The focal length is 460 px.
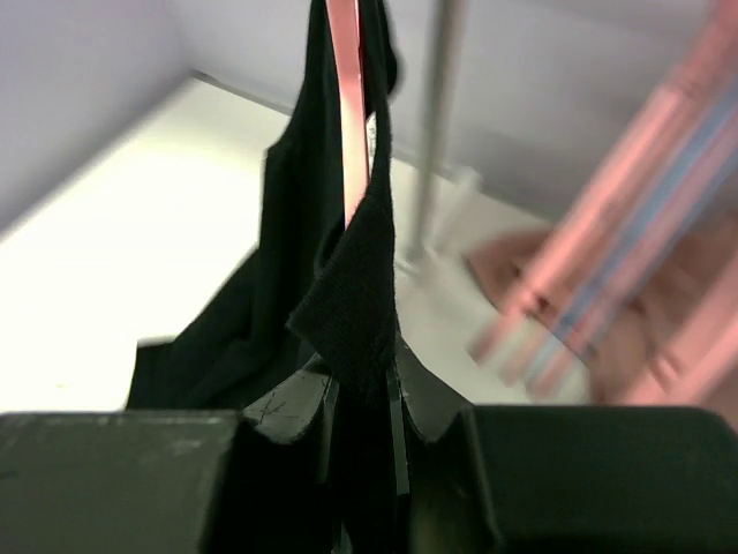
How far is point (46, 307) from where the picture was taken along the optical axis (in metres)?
0.640

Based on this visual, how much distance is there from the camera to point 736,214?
526 mm

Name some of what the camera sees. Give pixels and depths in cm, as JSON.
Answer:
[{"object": "black fabric", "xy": [352, 289], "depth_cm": 11.2}]

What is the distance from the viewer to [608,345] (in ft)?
1.691

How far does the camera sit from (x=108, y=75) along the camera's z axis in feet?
2.566

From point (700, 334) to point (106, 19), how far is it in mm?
949

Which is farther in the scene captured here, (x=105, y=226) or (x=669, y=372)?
(x=105, y=226)

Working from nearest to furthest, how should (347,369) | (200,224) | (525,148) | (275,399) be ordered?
(275,399) → (347,369) → (525,148) → (200,224)

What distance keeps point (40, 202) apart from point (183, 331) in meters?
0.431

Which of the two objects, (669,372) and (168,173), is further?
(168,173)

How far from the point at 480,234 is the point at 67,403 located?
1.956 ft

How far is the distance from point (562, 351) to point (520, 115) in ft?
1.019

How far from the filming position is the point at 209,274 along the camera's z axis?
65.7 cm

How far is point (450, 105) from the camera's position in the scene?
2.131 feet

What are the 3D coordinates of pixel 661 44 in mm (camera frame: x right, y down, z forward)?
(295, -230, 447)

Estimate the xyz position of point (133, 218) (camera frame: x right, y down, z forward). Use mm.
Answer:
(-370, -90, 721)

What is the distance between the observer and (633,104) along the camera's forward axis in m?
0.505

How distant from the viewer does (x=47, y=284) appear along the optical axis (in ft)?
2.171
